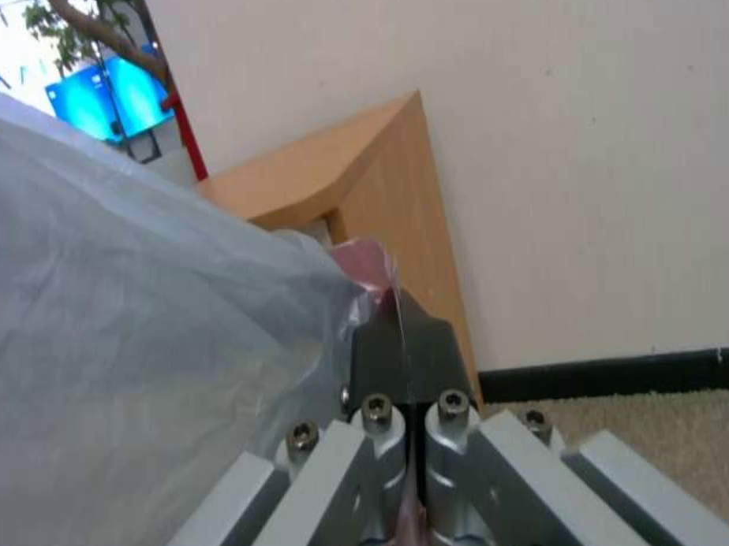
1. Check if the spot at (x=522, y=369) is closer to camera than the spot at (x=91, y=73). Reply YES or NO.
YES.
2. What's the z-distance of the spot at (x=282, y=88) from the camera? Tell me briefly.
The spot at (x=282, y=88) sits about 63cm away.
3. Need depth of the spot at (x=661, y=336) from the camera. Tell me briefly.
It's about 61cm away.
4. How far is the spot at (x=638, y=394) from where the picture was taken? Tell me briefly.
Close to 65cm.
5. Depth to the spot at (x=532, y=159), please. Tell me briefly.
57cm, roughly.
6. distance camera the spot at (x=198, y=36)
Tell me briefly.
Estimated at 64cm.
